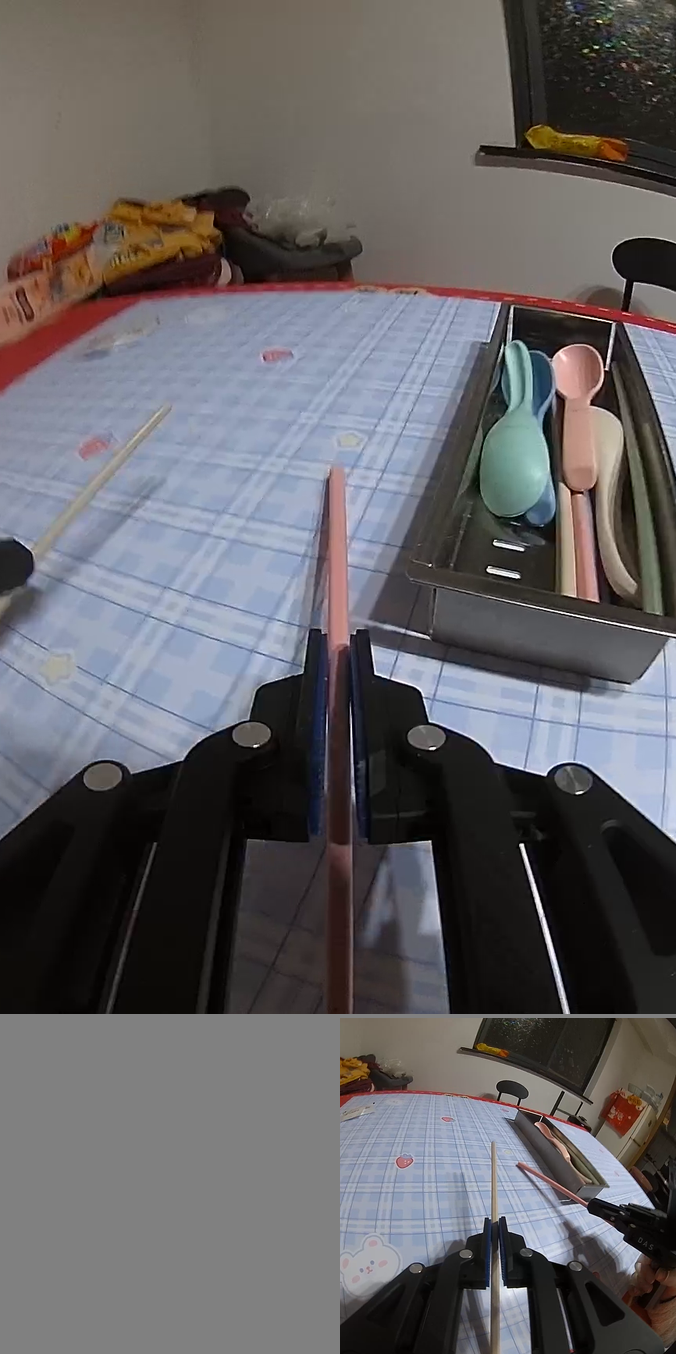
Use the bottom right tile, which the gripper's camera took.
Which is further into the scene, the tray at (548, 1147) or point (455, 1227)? the tray at (548, 1147)
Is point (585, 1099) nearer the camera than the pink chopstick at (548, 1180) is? no
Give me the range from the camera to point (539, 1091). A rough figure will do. 127cm
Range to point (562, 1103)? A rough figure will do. 145cm
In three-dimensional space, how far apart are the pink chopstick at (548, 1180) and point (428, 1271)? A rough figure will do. 21cm
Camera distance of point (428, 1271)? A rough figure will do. 6cm
